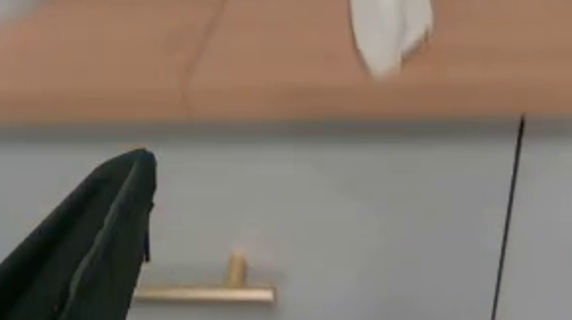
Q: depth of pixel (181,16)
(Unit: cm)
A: Approximately 34.6 cm
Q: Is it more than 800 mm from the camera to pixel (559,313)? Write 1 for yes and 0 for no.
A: 0
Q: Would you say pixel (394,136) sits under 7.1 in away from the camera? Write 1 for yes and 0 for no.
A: 0
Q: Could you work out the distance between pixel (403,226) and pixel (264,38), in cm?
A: Approximately 13.6 cm
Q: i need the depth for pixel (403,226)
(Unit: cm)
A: Approximately 37.0 cm
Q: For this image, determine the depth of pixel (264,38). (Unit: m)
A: Approximately 0.321 m
